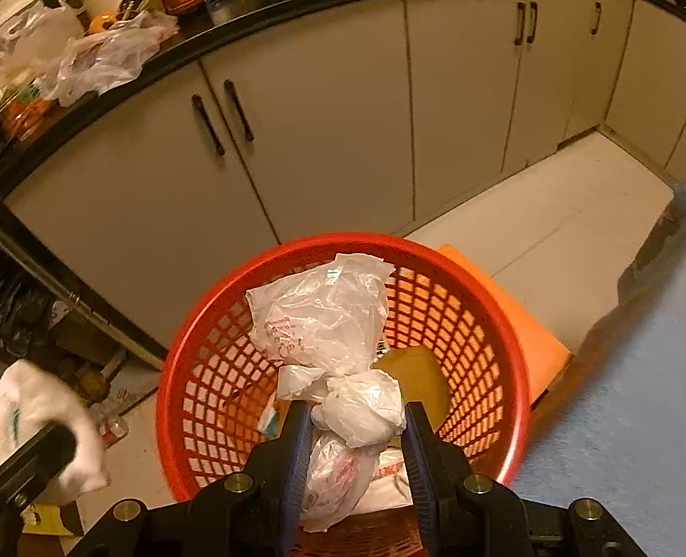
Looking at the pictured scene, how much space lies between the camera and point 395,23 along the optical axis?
59.1cm

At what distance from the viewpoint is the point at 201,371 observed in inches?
8.94

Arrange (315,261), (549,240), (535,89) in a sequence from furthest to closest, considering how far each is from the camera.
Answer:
(549,240)
(535,89)
(315,261)

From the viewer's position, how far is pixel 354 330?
11.3 cm

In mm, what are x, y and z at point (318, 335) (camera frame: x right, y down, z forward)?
(-7, 17, 110)

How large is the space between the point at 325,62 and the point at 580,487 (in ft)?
2.258

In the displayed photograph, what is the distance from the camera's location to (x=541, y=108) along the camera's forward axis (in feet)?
3.355

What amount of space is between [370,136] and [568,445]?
746mm

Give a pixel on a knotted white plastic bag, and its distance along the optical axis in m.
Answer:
(353, 412), 0.101 m

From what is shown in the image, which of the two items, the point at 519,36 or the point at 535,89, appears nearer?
the point at 519,36

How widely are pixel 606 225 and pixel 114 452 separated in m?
1.791

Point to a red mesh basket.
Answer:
[212,357]

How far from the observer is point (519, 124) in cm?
103.3

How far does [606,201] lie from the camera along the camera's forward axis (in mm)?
1124

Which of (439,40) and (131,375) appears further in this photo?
(131,375)

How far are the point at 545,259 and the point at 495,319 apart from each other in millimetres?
1008

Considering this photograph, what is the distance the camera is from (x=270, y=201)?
76.3cm

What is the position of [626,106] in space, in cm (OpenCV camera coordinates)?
(120.8, -78.6, 114.3)

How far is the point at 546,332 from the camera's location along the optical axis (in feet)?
1.188
